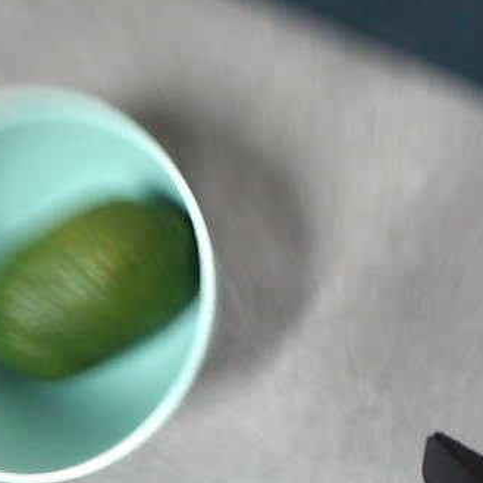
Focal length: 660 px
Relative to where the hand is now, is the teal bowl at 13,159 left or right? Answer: Left.
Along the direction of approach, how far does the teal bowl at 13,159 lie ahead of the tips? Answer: 13.8 centimetres.
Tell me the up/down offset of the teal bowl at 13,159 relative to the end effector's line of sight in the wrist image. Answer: Up 3.2 centimetres.
